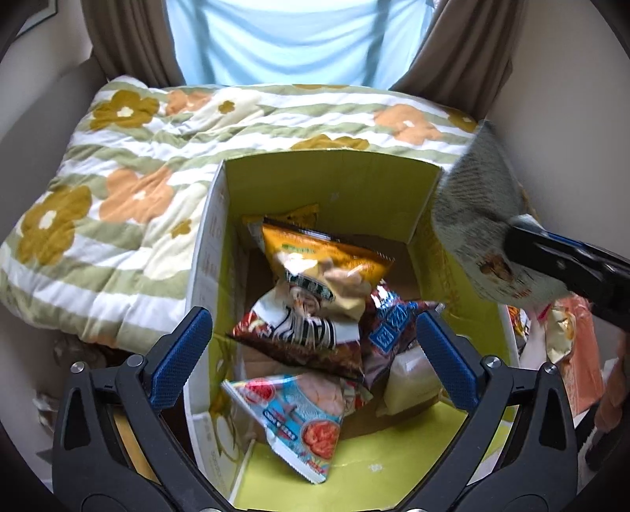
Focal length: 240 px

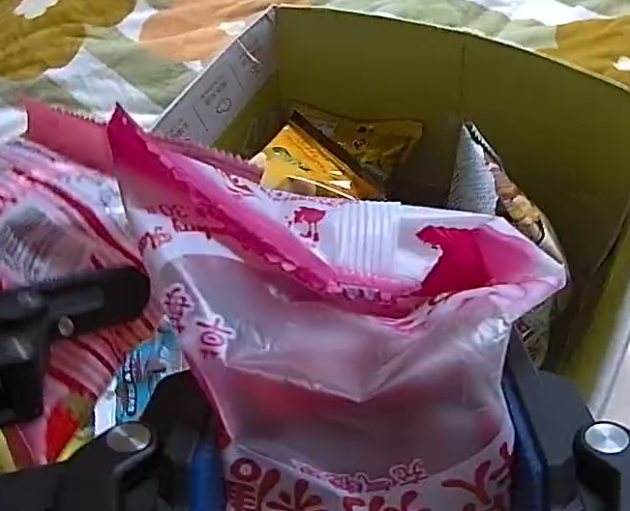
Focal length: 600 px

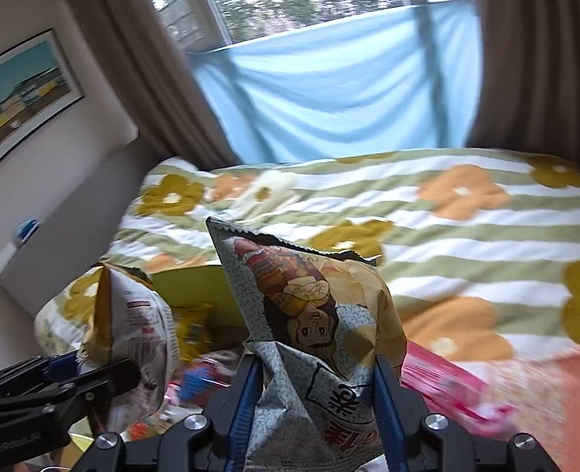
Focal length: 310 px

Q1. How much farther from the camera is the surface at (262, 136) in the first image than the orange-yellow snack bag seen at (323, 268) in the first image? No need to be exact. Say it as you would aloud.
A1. five hundred forty-seven millimetres

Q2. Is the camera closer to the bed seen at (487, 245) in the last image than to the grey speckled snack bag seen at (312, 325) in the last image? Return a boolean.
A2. false

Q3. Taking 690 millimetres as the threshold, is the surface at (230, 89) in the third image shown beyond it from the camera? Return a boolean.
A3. true

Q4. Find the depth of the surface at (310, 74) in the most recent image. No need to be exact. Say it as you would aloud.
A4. one thousand two hundred eighty-two millimetres

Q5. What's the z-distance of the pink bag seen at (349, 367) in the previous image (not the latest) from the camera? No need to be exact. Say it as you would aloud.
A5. ninety millimetres

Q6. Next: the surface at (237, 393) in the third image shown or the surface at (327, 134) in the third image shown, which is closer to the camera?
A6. the surface at (237, 393) in the third image shown

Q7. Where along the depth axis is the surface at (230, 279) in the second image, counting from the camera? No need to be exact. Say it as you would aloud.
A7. ninety-seven millimetres

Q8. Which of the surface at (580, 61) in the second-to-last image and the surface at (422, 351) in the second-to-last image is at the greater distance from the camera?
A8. the surface at (580, 61) in the second-to-last image

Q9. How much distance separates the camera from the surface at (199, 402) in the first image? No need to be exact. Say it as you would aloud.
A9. one hundred twenty-four millimetres

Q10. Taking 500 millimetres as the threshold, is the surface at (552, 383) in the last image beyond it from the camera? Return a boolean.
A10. false

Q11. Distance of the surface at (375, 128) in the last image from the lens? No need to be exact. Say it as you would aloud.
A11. one thousand three hundred fifty-seven millimetres

